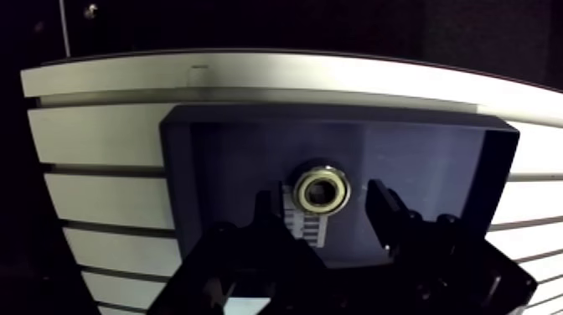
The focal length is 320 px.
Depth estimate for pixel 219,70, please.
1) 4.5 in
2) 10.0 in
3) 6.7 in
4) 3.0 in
3
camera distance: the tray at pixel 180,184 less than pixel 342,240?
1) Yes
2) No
1
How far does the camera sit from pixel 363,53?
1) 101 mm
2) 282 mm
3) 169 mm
3
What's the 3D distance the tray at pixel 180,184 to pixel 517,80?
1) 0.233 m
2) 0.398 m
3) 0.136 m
1
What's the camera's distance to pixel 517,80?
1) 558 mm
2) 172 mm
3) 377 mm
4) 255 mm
2
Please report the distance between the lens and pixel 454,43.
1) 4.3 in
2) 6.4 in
2
